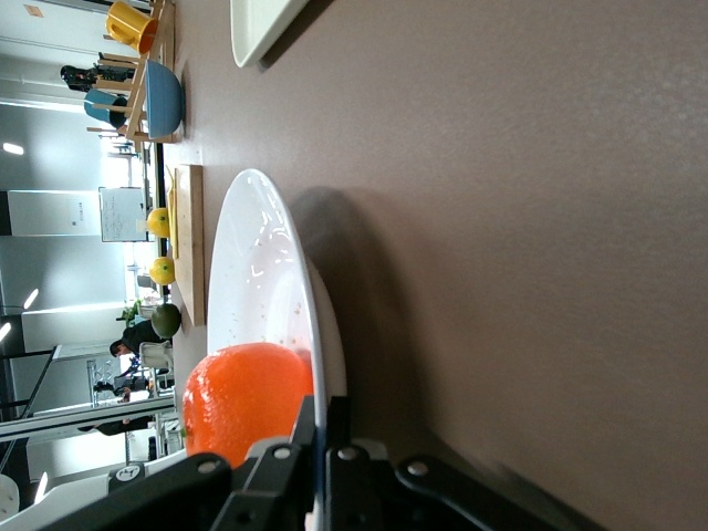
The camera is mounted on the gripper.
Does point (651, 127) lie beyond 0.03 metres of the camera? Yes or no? yes
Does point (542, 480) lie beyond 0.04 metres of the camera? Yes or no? yes
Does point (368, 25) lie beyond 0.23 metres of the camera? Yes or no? no
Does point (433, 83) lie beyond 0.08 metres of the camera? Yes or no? yes
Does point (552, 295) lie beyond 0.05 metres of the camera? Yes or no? yes
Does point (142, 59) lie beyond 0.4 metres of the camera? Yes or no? yes
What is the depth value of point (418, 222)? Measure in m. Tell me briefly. 0.144 metres or so.
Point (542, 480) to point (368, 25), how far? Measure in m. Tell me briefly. ~0.165 metres
